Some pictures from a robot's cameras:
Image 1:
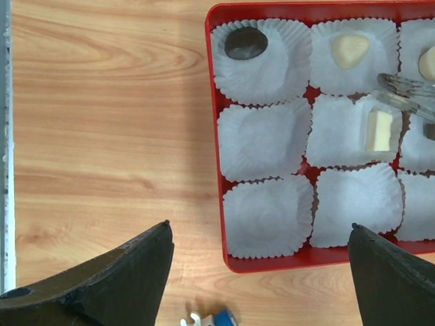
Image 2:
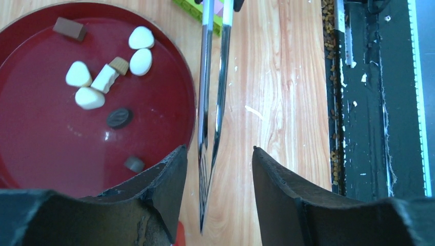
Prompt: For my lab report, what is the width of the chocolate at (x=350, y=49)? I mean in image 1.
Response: 1.2 in.

